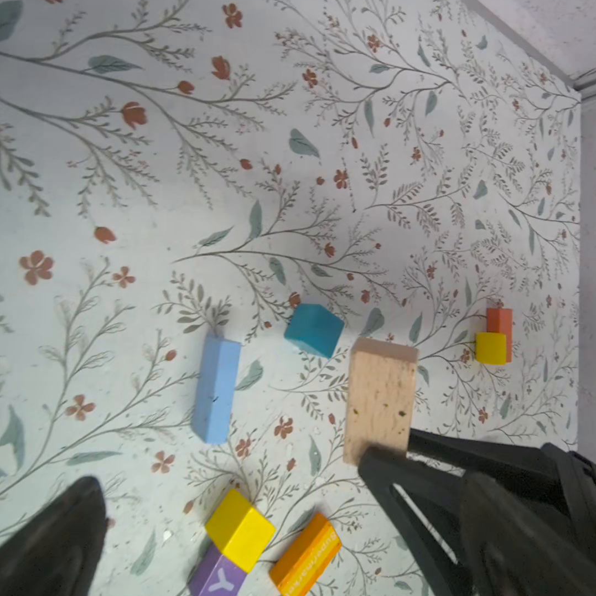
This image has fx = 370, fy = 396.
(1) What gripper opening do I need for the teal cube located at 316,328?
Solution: Roughly 1.5 inches
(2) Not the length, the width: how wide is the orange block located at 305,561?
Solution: Roughly 1.3 inches
